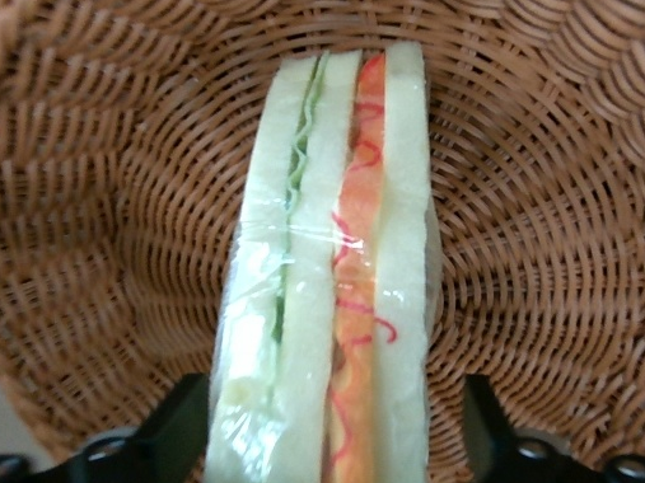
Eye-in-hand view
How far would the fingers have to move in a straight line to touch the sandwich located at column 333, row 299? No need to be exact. 6cm
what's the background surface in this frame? It's the woven brown wicker of a basket.
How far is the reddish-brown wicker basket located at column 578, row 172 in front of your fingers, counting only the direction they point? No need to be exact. 2cm
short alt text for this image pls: Wrapped sandwich in a wicker basket
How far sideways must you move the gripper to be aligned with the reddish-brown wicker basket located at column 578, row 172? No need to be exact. 8cm right
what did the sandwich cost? Can't tell from the photo
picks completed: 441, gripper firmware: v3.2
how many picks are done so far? 441 picks have been completed.
